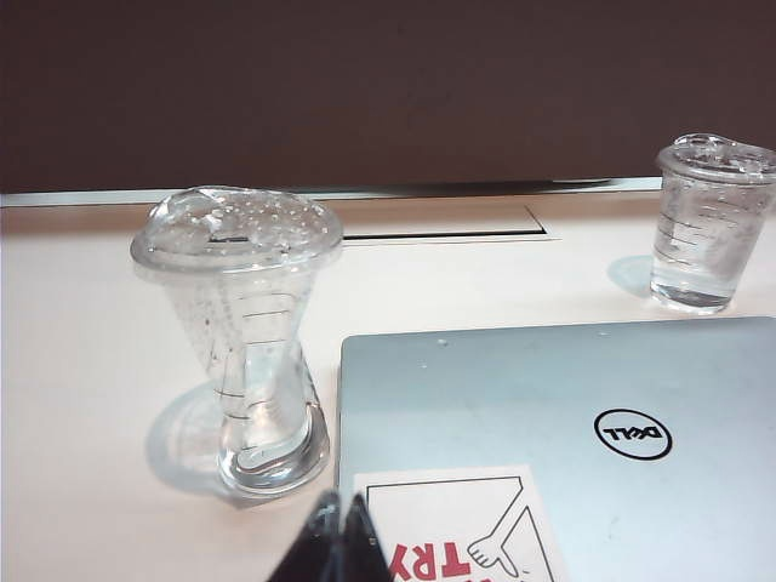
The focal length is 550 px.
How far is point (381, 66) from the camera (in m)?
0.644
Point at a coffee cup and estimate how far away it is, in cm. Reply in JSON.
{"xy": [243, 338], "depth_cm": 24.2}
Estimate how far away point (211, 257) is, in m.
0.222
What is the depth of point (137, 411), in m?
0.360
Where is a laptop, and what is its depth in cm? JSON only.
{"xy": [571, 426], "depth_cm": 31.6}
